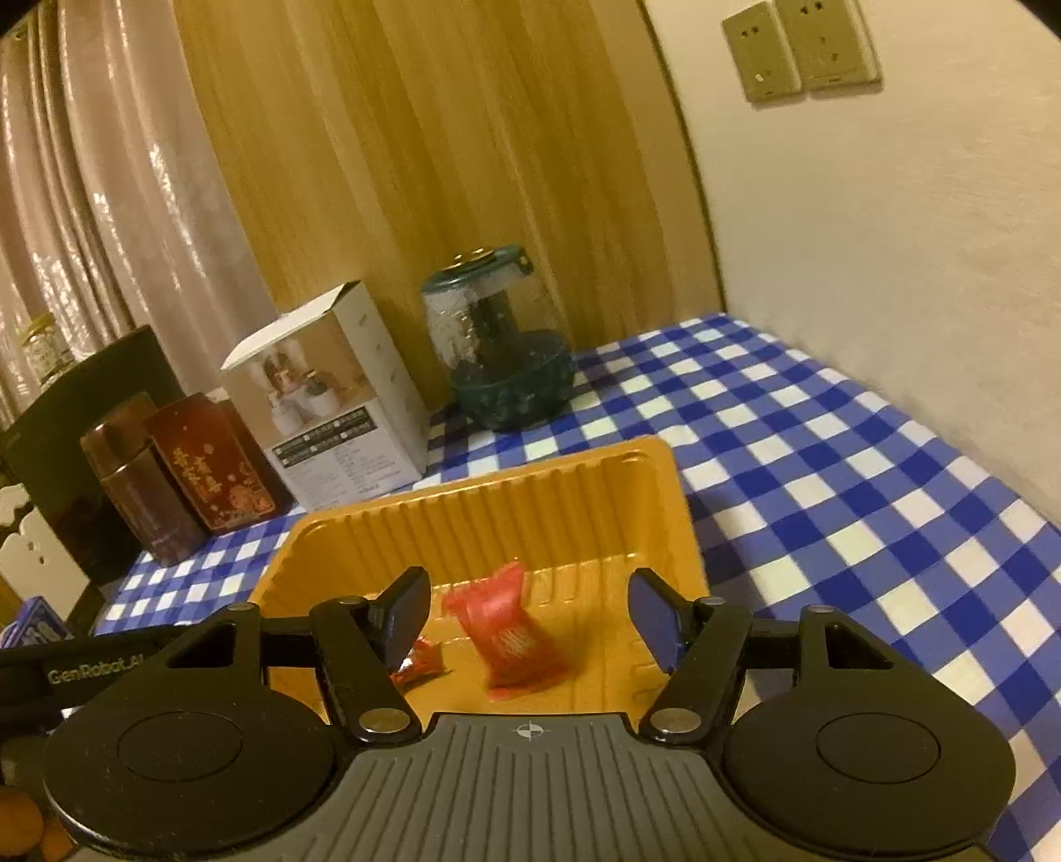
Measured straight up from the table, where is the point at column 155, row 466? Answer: 11.5 centimetres
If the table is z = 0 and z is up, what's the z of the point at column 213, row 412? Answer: 13.7 centimetres
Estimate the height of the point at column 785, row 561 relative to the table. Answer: 0.0 centimetres
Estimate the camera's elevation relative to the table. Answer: 22.2 centimetres
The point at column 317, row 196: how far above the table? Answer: 28.8 centimetres
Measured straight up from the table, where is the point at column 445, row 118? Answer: 31.5 centimetres
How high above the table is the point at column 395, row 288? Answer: 15.5 centimetres
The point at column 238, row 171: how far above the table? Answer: 36.1 centimetres
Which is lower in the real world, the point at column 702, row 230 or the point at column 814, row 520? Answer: the point at column 814, row 520
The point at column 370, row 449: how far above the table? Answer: 4.6 centimetres
